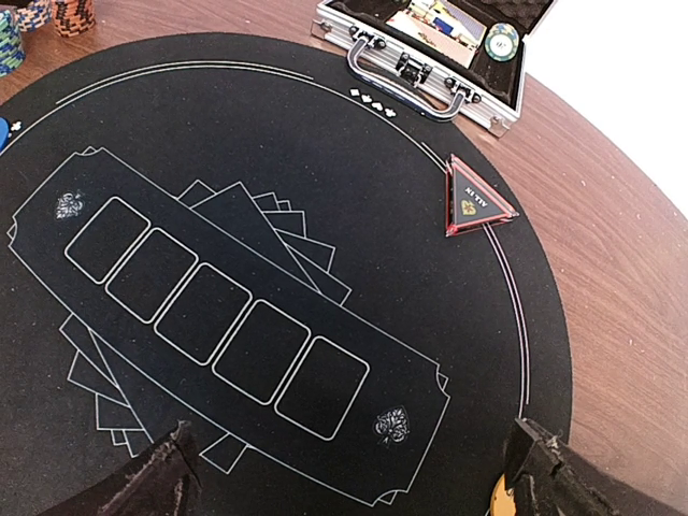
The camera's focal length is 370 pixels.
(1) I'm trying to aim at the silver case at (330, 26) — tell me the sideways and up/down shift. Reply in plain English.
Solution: Move 1.9 cm to the left and 16.2 cm up to align with the silver case.
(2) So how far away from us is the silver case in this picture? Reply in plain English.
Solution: It's roughly 28.4 cm from the lens.
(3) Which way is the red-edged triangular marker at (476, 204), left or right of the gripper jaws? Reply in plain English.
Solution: Pretty sure it's right.
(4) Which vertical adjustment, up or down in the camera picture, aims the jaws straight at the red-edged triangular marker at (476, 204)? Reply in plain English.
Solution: Up, toward the red-edged triangular marker at (476, 204).
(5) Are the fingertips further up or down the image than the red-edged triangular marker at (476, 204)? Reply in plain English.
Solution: The fingertips are further down in the image.
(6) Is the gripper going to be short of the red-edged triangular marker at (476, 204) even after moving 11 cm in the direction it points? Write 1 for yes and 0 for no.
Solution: 1
